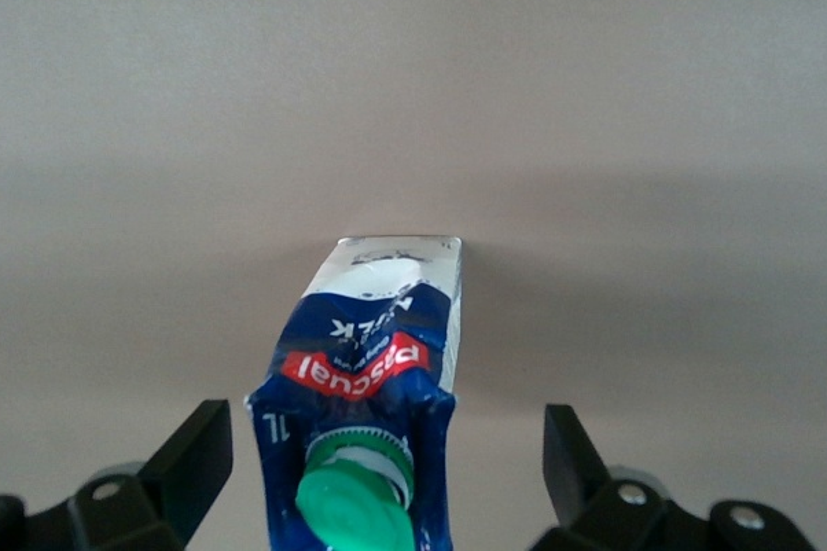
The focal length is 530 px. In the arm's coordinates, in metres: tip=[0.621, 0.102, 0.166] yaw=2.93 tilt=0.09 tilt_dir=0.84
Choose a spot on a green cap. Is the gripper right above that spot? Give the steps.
Green cap: at (352, 517)
Spot straight below the gripper: (392, 416)
Offset right in the image ≈ -0.009 m
Offset up in the image ≈ -0.012 m
Image right, in the arm's axes = (cos(yaw), sin(yaw)) = (cos(2.93), sin(2.93)) = (-0.978, 0.210)
Image up, in the arm's axes = (-sin(yaw), cos(yaw)) = (-0.210, -0.978)
Move = offset right × image right + offset up × image up = -0.009 × (-0.978, 0.210) + (-0.012) × (-0.210, -0.978) = (0.011, 0.010) m
Target = tip + move = (0.621, 0.102) + (0.011, 0.010) = (0.632, 0.112) m
Distance to move = √(0.011² + 0.010²) = 0.015 m
Lined up (within 0.02 m)? 0.015 < 0.02, so yes
